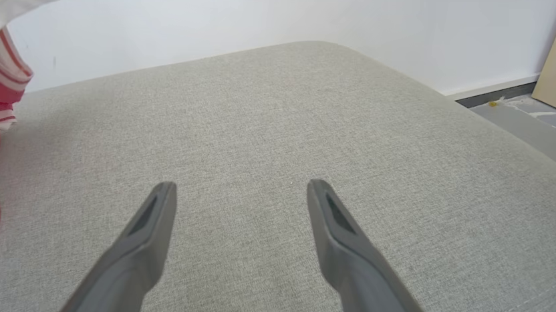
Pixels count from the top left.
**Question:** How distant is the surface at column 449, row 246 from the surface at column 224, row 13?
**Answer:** 0.608m

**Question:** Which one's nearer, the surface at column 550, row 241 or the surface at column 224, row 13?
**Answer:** The surface at column 550, row 241

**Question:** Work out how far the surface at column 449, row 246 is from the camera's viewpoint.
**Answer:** 0.221m

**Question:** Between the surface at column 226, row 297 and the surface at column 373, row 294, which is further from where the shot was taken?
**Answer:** The surface at column 226, row 297

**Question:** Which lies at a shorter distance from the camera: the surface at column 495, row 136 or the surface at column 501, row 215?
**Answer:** The surface at column 501, row 215

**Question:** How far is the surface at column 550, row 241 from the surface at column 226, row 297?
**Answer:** 0.225m

